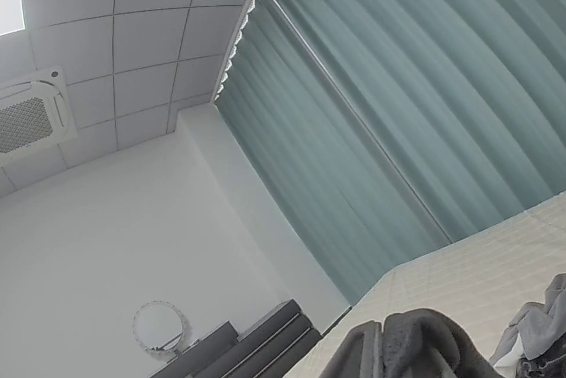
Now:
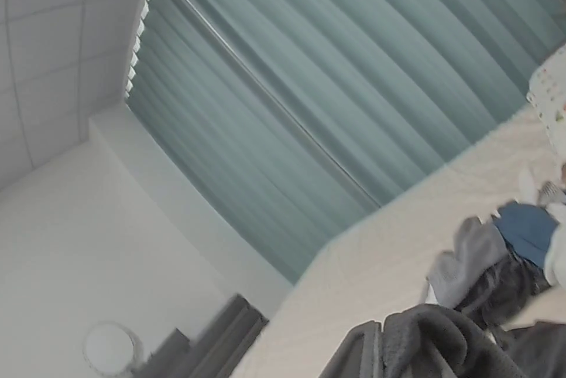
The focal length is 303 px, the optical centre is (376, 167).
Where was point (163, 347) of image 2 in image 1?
[211, 335]
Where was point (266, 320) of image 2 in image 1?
[318, 332]
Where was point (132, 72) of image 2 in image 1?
[225, 77]
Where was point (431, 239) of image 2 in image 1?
[509, 285]
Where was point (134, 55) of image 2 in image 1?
[229, 61]
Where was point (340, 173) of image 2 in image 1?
[416, 203]
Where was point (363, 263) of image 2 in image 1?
[433, 297]
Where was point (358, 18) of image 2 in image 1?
[454, 55]
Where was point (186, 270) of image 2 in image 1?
[248, 269]
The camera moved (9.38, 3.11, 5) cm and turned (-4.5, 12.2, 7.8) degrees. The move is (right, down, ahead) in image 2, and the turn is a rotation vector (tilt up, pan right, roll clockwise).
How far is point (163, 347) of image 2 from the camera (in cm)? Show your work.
Same point in image 1: (211, 335)
Lens distortion: too large to triangulate
Depth ≈ 196.7 cm
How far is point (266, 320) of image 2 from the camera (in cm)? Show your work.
Same point in image 1: (318, 332)
Lens distortion: too large to triangulate
Depth ≈ 272.1 cm
